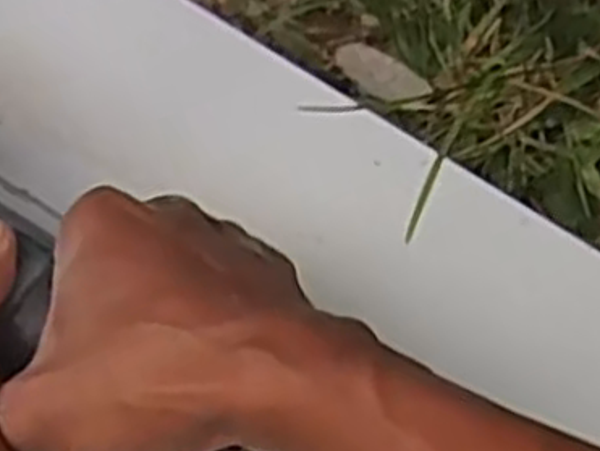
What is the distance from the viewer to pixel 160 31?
1.690 ft

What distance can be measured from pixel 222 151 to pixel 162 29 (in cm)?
6.5

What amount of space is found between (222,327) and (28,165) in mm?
204

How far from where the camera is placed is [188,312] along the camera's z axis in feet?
1.110

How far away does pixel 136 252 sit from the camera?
364 millimetres

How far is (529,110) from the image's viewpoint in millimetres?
553

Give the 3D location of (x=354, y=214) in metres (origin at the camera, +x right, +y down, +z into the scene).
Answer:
(0.025, -0.005, 0.489)

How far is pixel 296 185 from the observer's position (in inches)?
19.43

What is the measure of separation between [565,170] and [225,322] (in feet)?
0.914

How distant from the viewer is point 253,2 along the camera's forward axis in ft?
1.970

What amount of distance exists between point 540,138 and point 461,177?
88mm

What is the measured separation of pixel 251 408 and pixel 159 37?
24.1 centimetres

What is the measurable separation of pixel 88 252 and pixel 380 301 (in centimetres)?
15.6

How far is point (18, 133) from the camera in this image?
504 millimetres

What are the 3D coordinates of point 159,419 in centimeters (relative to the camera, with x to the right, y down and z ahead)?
(-4.4, 6.0, 33.8)

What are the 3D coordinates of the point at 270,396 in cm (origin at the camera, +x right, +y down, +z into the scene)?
(-0.9, 5.1, 32.1)

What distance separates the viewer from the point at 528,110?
0.553m

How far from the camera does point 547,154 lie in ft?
1.805
